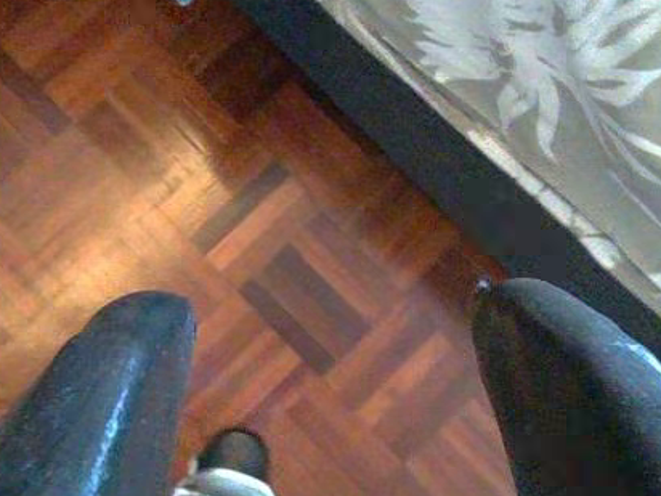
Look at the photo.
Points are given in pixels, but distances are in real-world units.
Distance (point column 52, row 50, point column 307, row 211): 31.3cm
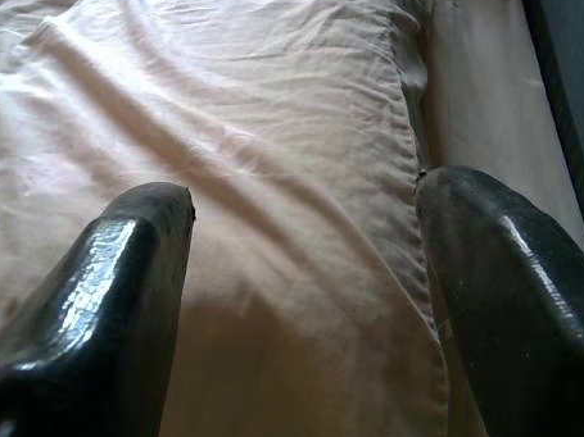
Distance (point column 456, row 99, point column 42, row 226): 42.7cm
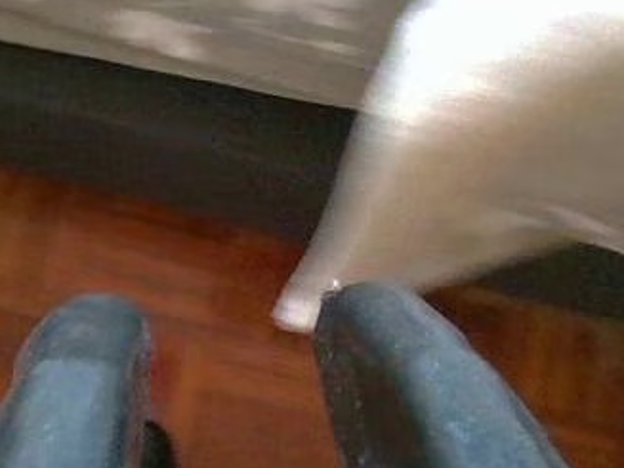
Distance (point column 44, row 289, point column 458, row 398): 61.9cm
